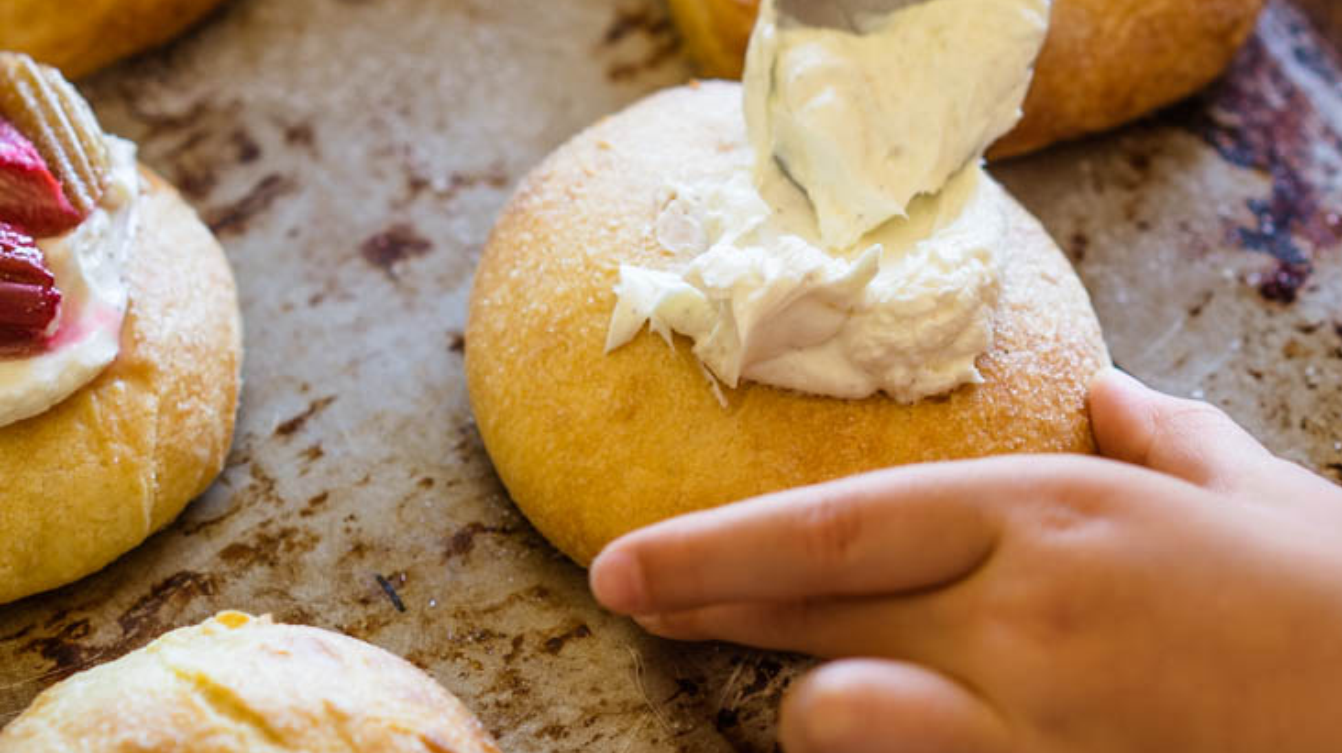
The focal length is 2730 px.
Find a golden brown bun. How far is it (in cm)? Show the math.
Location: (660, 392)
Endpoints: (470, 325), (1088, 389)
Span in the image = √((1088 − 470)² + (389 − 325)²) = 621 px
Actual span ≈ 8.7 cm
Depth = focal length × actual span ÷ span in the image = 2730 × 8.7 ÷ 621 = 38.2 cm
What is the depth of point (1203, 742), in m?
0.32
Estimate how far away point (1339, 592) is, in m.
0.33
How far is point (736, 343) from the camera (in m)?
0.37
